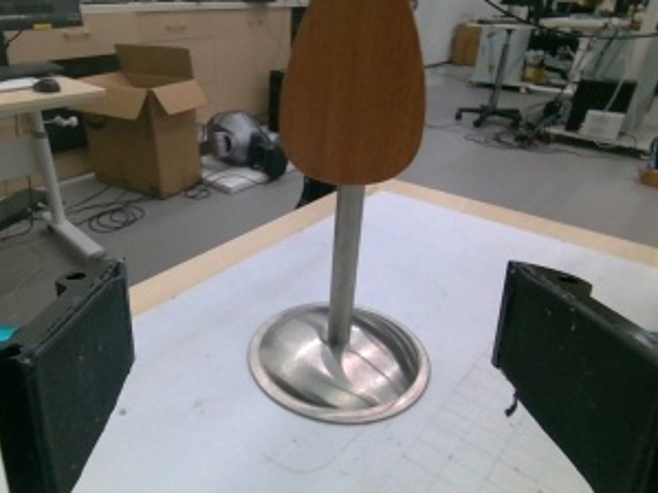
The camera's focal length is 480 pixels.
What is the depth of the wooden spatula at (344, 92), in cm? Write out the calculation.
Actual span ~ 7.2 cm
Endpoints: (282, 92), (423, 92)
Span in pixels = 423 - 282 = 141 px
Depth = focal length * actual span / span in pixels = 480 * 7.2 / 141 = 24.5 cm
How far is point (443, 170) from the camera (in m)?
2.744
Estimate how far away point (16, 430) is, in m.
0.061
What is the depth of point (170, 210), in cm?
222.7
